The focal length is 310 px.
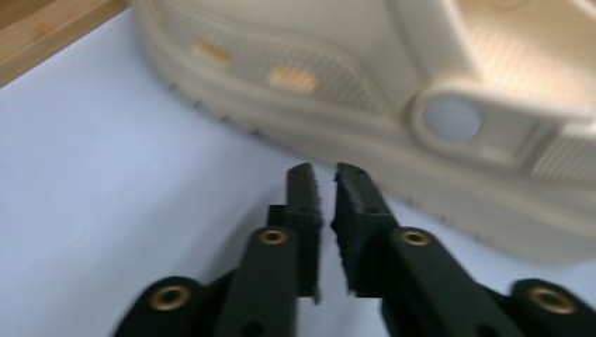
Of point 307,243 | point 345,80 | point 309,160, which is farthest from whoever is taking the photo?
point 309,160

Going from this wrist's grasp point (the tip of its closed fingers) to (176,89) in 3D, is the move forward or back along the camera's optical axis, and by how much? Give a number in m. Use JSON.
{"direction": "forward", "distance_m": 0.041}

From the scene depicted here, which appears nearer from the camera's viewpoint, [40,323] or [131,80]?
[40,323]

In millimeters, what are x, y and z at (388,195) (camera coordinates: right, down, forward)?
(40, 12, 131)

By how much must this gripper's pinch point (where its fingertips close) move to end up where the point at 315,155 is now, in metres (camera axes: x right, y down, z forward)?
(-0.002, -0.012, 0.019)

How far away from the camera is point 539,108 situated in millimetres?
75

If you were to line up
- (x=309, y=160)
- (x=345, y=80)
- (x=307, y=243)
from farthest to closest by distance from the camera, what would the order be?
(x=309, y=160)
(x=345, y=80)
(x=307, y=243)

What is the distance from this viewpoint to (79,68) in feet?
0.512

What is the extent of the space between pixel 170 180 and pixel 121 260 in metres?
0.037

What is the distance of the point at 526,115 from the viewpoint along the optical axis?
0.254ft

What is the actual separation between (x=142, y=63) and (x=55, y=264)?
0.338 ft

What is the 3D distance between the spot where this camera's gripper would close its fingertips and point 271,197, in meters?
0.031

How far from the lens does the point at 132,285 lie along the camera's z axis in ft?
0.380

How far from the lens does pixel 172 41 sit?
0.130 meters

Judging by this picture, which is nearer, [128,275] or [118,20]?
[128,275]

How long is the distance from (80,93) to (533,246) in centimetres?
21.5

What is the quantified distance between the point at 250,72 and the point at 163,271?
0.279 ft

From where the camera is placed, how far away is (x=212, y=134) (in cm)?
14.5

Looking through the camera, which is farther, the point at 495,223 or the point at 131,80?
the point at 131,80

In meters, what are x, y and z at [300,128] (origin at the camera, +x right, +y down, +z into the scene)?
(0.001, -0.016, 0.124)

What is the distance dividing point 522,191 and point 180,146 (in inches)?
5.41

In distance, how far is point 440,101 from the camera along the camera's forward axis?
0.286ft

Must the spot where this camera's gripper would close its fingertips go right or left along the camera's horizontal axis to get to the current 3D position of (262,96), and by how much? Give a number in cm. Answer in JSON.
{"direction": "left", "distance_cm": 2.4}

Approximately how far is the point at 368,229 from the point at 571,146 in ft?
0.184

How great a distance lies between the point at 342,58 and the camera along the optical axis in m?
0.097

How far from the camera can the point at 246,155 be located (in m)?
0.142

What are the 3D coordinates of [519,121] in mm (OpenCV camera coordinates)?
(59, -12, 79)
